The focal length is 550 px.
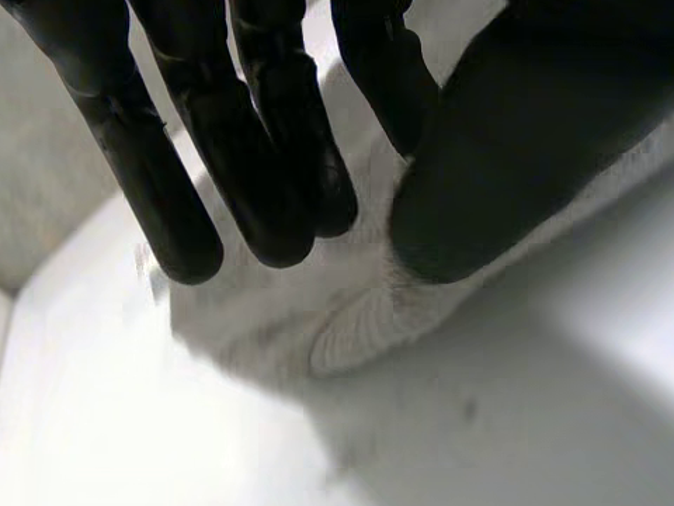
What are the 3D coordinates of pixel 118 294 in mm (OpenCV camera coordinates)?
(-187, 36, 475)

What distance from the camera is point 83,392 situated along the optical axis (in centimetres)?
39.2

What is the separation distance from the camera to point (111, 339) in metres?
0.421

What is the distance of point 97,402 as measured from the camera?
1.211 feet

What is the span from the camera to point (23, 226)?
2.185ft

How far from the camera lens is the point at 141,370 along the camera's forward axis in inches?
14.14

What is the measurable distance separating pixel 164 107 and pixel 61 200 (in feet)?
0.550

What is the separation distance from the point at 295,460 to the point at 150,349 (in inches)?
7.20

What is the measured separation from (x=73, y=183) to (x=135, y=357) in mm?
377

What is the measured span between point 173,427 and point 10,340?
1.252 feet

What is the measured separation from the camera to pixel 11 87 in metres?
0.607

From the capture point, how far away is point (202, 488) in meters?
0.248

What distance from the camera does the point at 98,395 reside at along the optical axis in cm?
37.5

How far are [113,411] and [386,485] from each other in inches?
8.87

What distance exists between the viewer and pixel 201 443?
270 millimetres

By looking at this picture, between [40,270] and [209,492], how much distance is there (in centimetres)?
54.1

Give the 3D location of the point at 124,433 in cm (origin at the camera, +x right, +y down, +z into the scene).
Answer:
(-12.5, 10.7, 32.3)

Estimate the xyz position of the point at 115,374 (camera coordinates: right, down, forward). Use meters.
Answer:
(-0.152, 0.084, 0.378)
